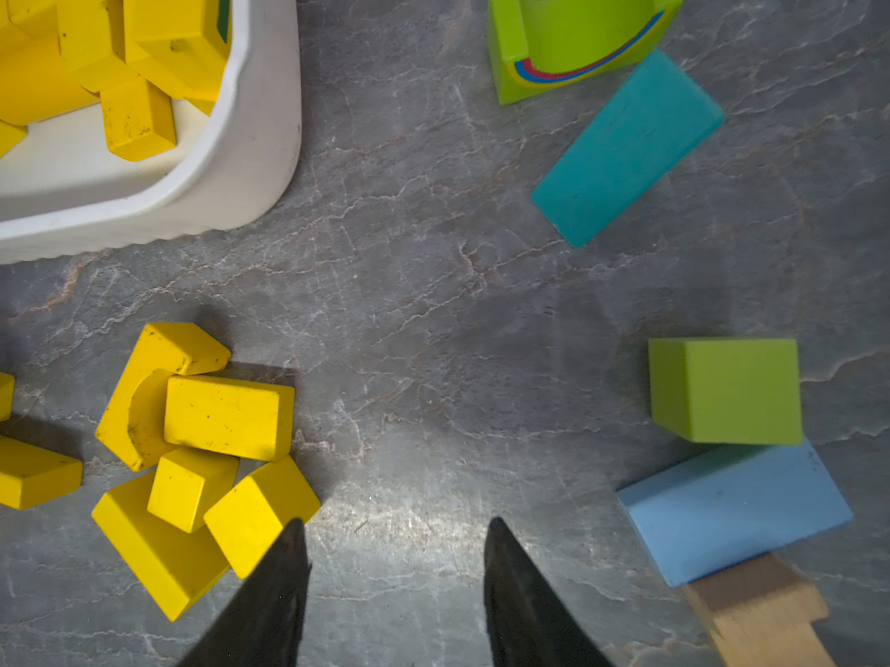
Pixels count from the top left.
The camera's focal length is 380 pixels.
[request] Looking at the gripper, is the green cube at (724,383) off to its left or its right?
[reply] right
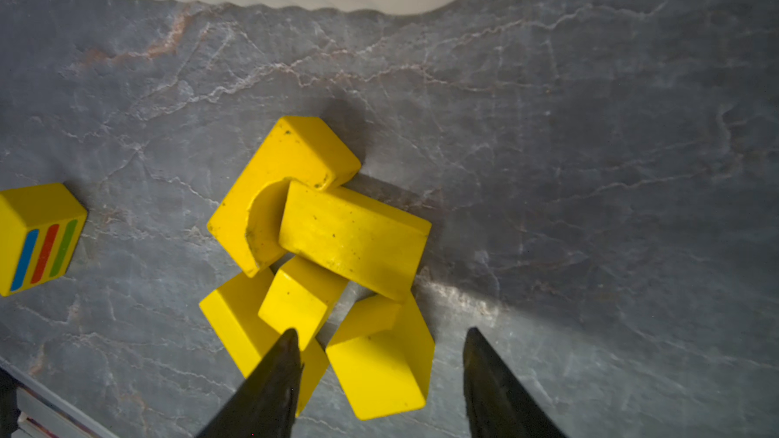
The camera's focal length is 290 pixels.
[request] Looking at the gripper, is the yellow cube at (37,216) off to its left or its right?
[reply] left
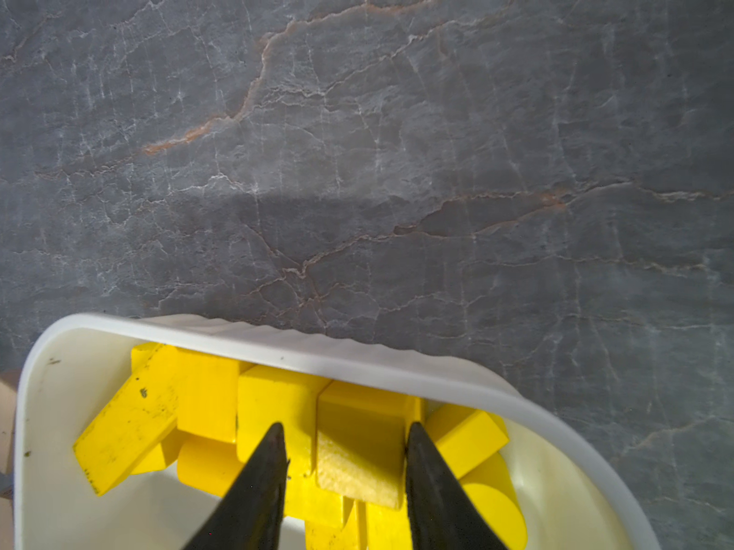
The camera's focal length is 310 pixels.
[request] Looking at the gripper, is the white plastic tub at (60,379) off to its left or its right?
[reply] left
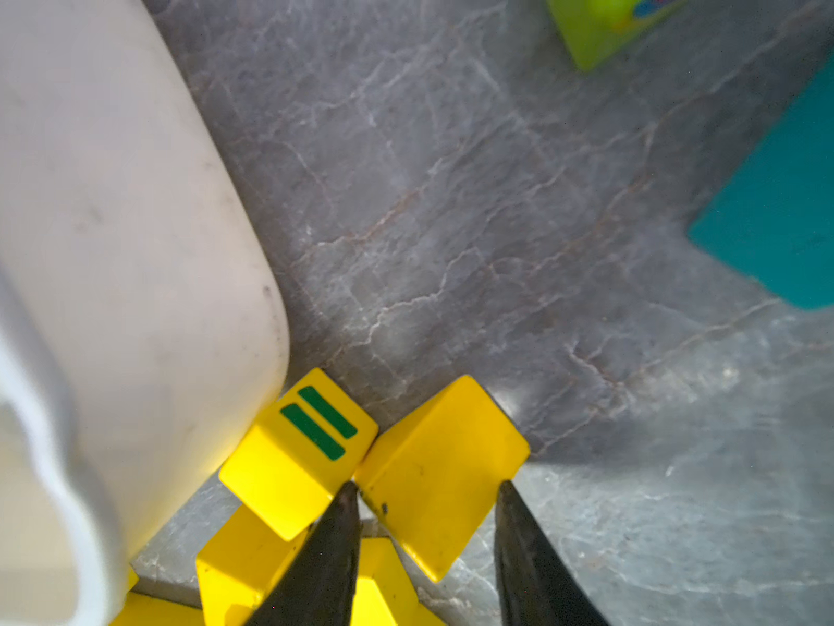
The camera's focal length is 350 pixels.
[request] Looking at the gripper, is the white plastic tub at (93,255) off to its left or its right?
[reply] left
